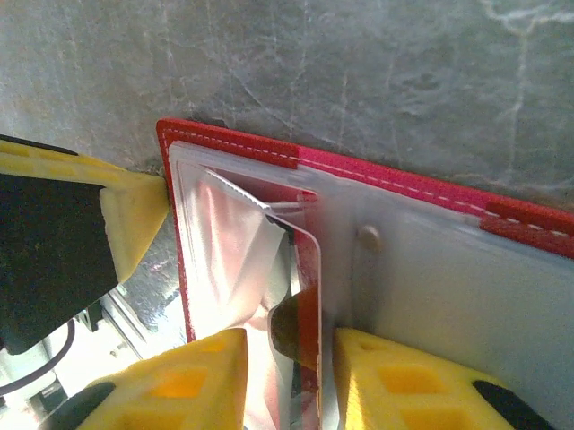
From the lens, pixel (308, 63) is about 3.0 inches away.
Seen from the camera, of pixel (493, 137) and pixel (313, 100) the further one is pixel (313, 100).
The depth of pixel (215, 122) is 4.2 inches.
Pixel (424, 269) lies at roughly 2.8 inches from the camera.
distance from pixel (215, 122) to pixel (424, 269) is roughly 2.8 inches
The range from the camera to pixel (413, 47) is 2.4 inches.
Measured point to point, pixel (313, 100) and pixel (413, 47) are 1.0 inches apart.
